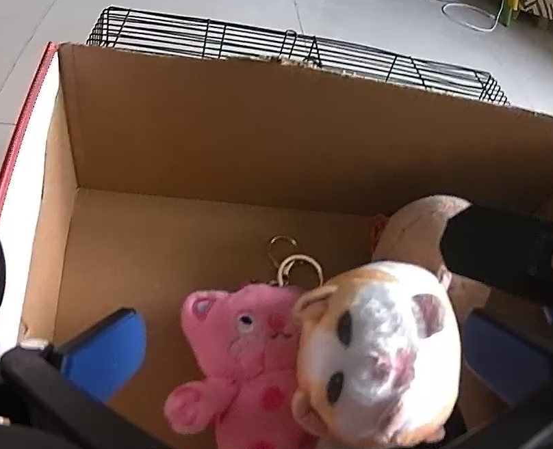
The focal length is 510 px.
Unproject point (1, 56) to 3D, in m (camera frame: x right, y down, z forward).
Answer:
(-0.535, -0.313, 0.841)

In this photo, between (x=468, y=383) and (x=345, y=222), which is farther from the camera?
(x=345, y=222)

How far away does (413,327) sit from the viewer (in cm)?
18.8

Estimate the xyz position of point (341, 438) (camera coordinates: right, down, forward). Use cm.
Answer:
(2.5, 8.7, 19.3)

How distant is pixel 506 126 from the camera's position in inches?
10.23

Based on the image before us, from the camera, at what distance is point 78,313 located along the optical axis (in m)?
0.262

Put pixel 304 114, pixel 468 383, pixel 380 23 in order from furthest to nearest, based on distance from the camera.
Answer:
1. pixel 380 23
2. pixel 468 383
3. pixel 304 114

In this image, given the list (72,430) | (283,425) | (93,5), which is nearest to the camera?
(72,430)

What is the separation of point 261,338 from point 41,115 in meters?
0.140

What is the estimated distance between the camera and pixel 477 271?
0.110 meters

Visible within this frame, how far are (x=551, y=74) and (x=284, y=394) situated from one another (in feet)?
4.883

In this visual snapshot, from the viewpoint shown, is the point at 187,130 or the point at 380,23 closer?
the point at 187,130

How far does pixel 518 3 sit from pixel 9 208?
1803 millimetres

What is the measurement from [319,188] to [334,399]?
0.150 meters

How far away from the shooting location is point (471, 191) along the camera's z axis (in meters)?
0.313

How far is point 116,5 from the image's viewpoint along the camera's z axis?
104.5 cm

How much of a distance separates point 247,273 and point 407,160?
0.114m

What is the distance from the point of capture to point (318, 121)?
25.6 centimetres

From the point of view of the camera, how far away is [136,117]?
9.83 inches

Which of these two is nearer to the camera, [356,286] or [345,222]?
[356,286]

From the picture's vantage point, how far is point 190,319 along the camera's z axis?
24.4cm

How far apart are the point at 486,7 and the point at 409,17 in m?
0.439

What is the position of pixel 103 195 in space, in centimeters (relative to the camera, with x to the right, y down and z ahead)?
(-10.7, -1.7, 30.2)
